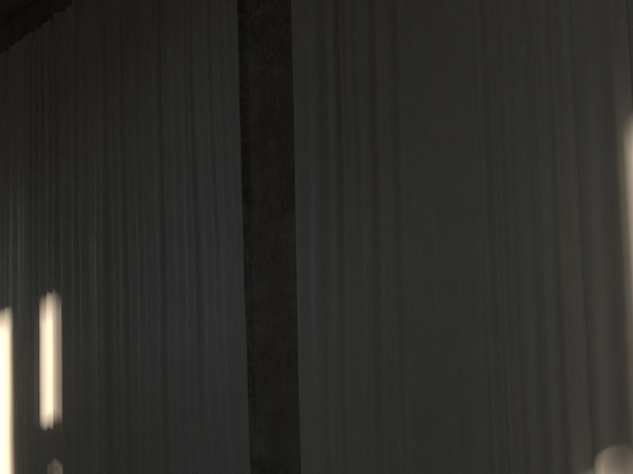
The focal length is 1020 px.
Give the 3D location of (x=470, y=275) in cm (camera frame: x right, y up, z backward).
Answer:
(144, -37, -962)

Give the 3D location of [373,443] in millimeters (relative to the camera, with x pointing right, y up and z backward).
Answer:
(574, -2069, -10094)

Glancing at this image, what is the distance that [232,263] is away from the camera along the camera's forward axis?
12.3 meters

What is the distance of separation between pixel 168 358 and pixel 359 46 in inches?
179

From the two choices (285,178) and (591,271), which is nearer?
(591,271)

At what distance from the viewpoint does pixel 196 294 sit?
498 inches

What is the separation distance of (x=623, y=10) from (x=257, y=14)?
5.12 metres

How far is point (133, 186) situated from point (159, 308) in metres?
1.89

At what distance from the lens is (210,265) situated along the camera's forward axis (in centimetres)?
1258

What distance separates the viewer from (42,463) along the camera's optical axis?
48.7 feet

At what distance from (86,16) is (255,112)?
169 inches

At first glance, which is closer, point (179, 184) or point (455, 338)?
point (455, 338)

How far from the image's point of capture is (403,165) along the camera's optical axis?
414 inches

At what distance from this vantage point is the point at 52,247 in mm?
15331

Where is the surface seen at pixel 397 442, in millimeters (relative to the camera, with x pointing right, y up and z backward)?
(801, -2009, -9859)

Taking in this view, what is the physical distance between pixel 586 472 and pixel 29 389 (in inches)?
378

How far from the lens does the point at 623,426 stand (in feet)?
26.9

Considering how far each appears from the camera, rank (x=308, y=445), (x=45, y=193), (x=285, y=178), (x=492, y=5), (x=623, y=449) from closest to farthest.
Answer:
(x=623, y=449)
(x=492, y=5)
(x=308, y=445)
(x=285, y=178)
(x=45, y=193)

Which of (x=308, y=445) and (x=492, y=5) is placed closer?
(x=492, y=5)

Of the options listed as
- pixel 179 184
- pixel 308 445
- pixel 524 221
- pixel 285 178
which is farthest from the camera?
pixel 179 184

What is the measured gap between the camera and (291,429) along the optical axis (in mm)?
11315

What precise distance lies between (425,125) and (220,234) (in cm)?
331

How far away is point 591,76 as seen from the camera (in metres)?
9.06
